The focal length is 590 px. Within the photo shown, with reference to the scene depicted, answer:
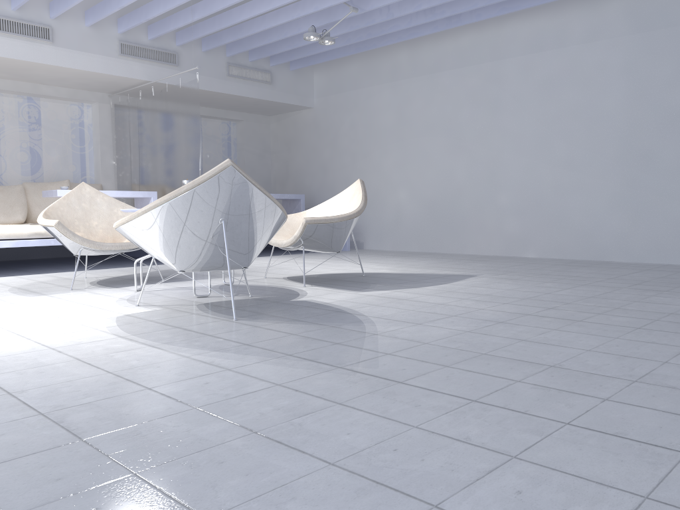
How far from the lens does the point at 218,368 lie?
6.27 ft

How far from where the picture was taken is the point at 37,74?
6296mm

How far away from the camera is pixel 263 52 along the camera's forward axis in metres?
7.40

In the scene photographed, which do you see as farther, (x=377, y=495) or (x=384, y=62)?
(x=384, y=62)

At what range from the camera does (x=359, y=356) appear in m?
2.05

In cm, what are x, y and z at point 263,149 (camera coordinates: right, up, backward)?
(-118, 163, -910)

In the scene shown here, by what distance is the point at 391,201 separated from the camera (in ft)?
24.8

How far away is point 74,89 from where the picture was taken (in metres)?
7.03

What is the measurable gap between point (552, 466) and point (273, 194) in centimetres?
679

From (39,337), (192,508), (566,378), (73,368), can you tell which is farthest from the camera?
(39,337)

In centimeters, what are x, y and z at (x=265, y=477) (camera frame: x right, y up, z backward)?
(-14, -42, -112)

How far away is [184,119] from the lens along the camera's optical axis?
6.13 meters

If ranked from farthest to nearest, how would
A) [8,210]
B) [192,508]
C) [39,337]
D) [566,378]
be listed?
[8,210], [39,337], [566,378], [192,508]

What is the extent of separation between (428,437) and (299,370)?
0.66 meters

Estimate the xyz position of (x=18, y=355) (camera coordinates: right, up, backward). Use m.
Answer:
(-1.16, -0.36, -2.12)

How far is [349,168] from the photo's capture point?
805 centimetres

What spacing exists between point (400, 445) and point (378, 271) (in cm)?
373

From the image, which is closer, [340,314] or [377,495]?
[377,495]

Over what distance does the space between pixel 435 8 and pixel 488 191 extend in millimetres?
2015

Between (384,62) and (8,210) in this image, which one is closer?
(8,210)

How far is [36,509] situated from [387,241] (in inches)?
267

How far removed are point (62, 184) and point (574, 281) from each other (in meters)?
5.67

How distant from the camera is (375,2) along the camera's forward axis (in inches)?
222
